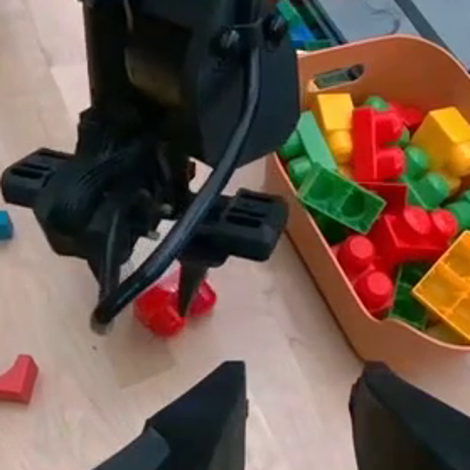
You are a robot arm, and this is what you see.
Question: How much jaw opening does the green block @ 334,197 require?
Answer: about 3.1 centimeters

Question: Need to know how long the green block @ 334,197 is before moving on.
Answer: about 6.4 centimeters

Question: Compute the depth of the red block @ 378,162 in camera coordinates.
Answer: about 46.5 centimeters

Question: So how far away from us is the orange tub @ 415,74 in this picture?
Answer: about 50.4 centimeters

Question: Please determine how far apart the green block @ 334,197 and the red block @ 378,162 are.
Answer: about 6.8 centimeters

